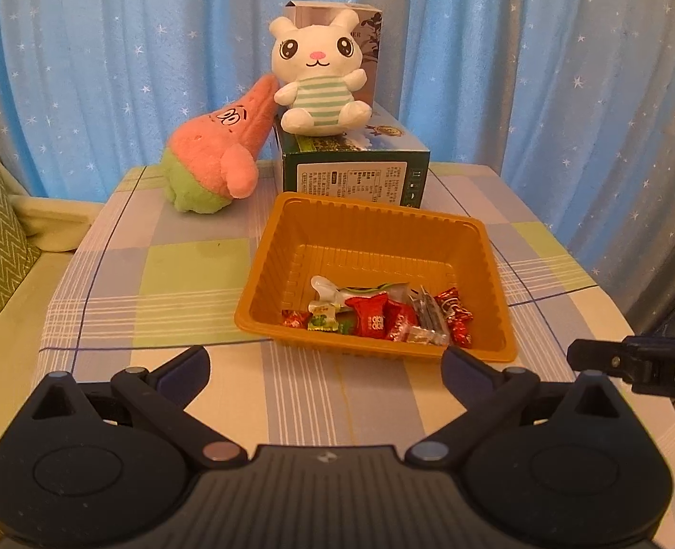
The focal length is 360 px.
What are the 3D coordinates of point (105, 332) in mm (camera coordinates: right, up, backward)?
(-272, -70, -350)

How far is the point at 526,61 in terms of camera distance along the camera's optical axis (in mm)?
604

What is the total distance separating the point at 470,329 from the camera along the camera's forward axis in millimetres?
392

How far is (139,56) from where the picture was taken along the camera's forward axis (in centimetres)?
62.6

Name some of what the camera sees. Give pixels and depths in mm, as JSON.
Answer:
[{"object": "orange plastic tray", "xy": [317, 228], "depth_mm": 464}, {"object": "taller box", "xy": [369, 33], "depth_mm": 448}, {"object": "white bunny plush", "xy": [319, 76], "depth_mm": 403}, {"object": "checked tablecloth", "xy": [169, 271], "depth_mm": 431}, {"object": "green box", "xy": [355, 171], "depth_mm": 459}]

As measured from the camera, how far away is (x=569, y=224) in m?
0.900

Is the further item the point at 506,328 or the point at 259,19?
the point at 259,19

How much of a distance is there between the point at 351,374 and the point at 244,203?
33.4 centimetres

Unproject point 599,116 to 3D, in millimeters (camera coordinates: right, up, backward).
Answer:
(636, 371, -619)

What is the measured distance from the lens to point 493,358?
0.309 m

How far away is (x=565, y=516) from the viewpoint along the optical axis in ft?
0.125

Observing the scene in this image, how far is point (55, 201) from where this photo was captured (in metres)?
0.822

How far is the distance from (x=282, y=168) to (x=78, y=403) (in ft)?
1.349

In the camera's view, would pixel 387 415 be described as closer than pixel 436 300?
Yes

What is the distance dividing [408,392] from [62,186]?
125.5 cm

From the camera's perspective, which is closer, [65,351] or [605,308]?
[65,351]

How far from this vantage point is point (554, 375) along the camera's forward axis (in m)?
0.363

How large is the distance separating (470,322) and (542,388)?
32.9 centimetres
